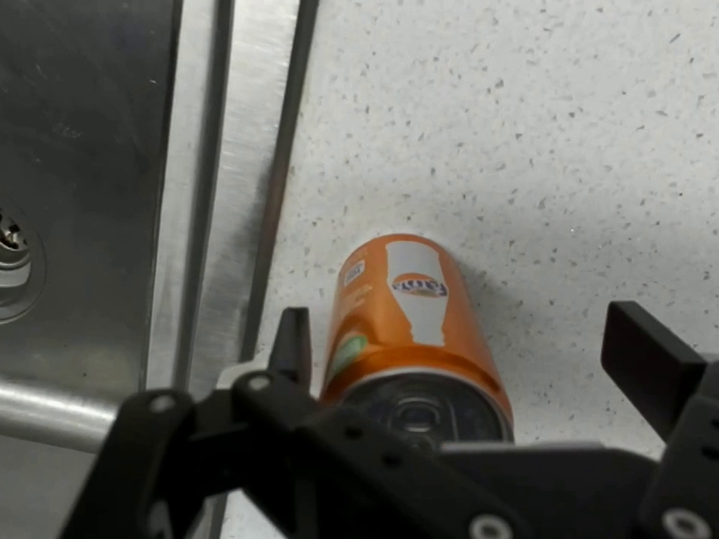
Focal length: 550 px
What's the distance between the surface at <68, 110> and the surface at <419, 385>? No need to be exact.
~30 centimeters
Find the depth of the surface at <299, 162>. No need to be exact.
~22 centimeters
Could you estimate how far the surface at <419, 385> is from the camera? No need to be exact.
~15 centimeters
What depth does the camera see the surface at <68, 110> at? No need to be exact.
~34 centimeters
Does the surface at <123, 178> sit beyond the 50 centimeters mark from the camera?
No
